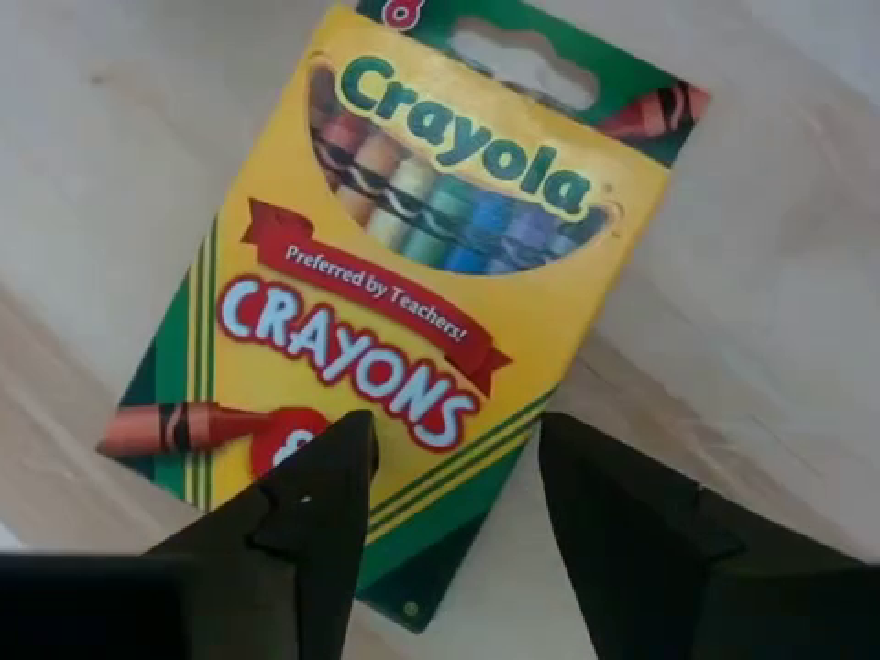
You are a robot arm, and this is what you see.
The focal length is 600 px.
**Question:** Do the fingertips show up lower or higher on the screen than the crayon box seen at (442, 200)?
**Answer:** lower

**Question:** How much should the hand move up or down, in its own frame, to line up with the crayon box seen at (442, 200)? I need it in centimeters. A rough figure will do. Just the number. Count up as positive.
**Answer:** 4

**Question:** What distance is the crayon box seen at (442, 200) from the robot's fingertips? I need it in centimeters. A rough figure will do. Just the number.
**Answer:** 4

